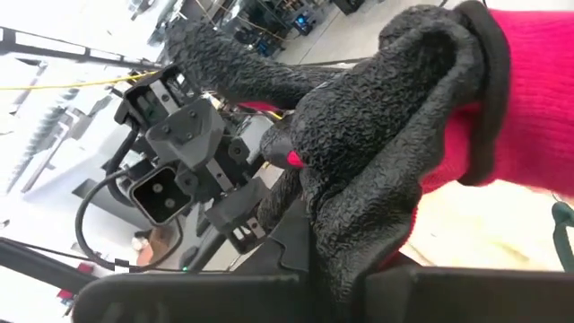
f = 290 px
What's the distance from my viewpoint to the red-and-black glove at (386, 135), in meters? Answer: 0.08 m.
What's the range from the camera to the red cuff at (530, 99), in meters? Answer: 0.08 m.
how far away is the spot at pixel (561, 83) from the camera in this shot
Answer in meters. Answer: 0.08 m.
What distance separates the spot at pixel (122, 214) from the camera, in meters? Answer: 5.82 m.
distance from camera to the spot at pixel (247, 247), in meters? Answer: 0.29 m.
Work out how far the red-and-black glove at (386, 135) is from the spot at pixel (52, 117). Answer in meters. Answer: 5.73 m.
